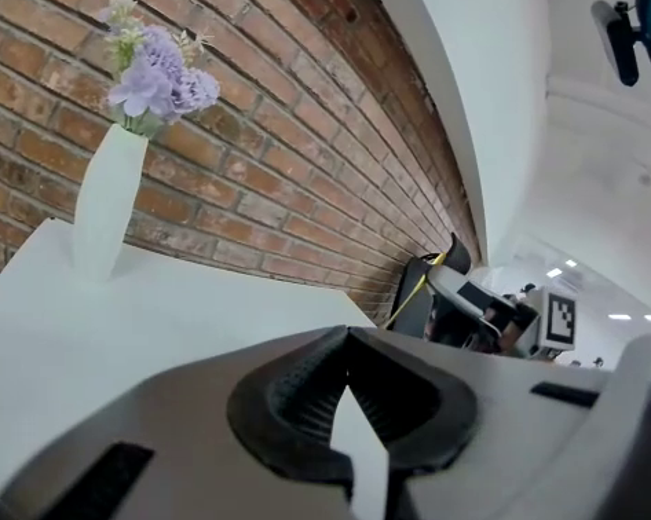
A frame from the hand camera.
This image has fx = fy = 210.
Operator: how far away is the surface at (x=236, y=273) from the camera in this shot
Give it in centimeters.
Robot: 49.7 cm.
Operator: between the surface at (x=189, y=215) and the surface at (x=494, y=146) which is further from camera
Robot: The surface at (x=494, y=146).
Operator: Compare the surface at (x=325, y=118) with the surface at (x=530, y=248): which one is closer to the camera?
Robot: The surface at (x=325, y=118).
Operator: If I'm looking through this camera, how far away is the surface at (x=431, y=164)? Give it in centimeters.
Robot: 67.9 cm.
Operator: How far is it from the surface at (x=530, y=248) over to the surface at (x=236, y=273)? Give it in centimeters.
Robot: 474.1 cm.
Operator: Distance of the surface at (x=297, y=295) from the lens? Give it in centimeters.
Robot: 58.8 cm.
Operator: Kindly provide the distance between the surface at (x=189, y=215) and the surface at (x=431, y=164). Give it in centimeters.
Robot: 79.2 cm.
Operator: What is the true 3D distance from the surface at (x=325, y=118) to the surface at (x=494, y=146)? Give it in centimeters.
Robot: 76.3 cm.
